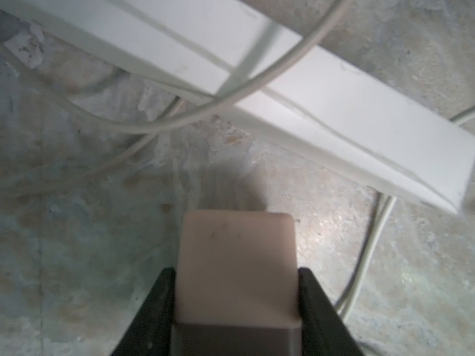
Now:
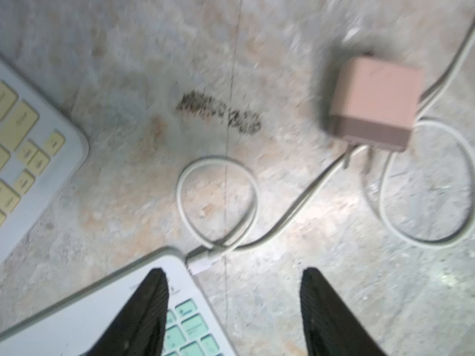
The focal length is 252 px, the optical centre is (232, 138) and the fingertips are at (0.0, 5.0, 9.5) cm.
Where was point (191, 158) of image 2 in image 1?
out of view
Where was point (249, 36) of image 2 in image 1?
[62, 298]
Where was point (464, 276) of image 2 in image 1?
out of view
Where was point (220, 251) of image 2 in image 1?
out of view
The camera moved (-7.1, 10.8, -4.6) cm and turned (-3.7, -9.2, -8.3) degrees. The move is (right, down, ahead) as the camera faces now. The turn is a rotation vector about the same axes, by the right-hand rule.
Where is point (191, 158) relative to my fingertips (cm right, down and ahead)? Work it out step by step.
Match in image 1: out of view, so can't triangulate
Depth by eye ≈ 17.4 cm
Right of the camera = (x - centre x) × depth / focal length = (191 - 232) × 17.4 / 252 = -2.8 cm
Down from the camera = (y - centre y) × depth / focal length = (158 - 138) × 17.4 / 252 = 1.4 cm
From the fingertips = (right, down, depth) - fingertips = (-2.8, 1.4, 17.4) - (0.0, 5.0, 9.5) = (-2.8, -3.6, 7.9) cm
Between the fingers? no
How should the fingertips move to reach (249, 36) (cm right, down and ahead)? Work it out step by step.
Match in image 1: (62, 298)
Lens distortion: small
Without the rotation = (62, 298) rotated by (3.7, 9.2, 8.3) degrees = (103, 243)
Shift in y = 243 - 36 = 207 px
Pixels from centre = 243 - 138 = 105 px
Depth = (focal length × move down - pixels from centre × move ahead) / shift = (252 × 10.8 - 105 × (-4.6)) / 207 = (2721.6 - (-483)) / 207 = 3204.6 / 207 = 15.5 cm
Right of the camera ≈ 1.1 cm
Down from the camera ≈ -5.9 cm
From the fingertips = (right, down, depth) - fingertips = (1.1, -5.9, 15.5) - (0.0, 5.0, 9.5) = (1.1, -10.9, 6.0) cm
Between the fingers? no
